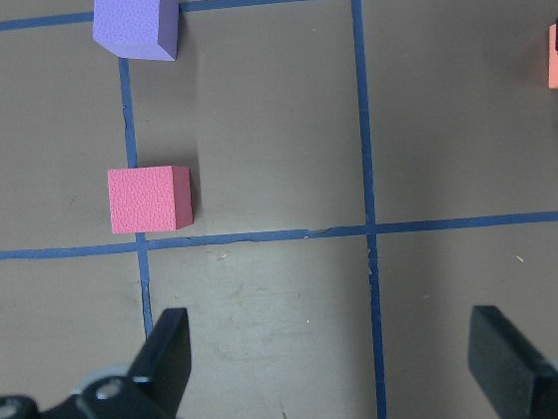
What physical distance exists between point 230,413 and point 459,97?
0.405m

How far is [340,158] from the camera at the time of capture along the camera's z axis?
470mm

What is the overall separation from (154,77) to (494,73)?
1.117ft

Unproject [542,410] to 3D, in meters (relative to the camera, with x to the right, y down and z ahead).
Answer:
(0.051, 0.039, 0.089)

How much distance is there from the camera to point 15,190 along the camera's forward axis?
50.0cm

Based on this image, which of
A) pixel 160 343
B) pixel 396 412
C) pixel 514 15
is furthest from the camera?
pixel 396 412

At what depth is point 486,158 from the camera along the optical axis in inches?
18.05

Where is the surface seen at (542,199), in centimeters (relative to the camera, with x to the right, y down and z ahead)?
(26.4, -1.0, 45.7)

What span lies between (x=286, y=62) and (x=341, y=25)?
0.065m

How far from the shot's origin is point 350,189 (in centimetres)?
47.2

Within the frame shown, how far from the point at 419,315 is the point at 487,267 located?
8.4cm

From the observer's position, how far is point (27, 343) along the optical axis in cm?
51.3

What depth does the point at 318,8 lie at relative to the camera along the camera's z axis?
1.508 feet

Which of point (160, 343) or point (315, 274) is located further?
point (315, 274)

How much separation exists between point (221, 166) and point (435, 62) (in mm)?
238

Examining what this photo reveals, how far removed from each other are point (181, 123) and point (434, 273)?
30.1 cm

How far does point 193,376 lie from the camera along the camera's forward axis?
0.502 m

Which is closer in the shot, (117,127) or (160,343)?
(160,343)

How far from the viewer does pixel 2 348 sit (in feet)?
1.691

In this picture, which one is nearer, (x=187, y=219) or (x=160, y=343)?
(x=160, y=343)

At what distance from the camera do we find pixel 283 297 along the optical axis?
487mm

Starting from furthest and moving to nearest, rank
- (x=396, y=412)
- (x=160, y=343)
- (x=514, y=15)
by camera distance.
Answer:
(x=396, y=412) → (x=514, y=15) → (x=160, y=343)

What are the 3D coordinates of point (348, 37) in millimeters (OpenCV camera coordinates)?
(69, -171, 460)
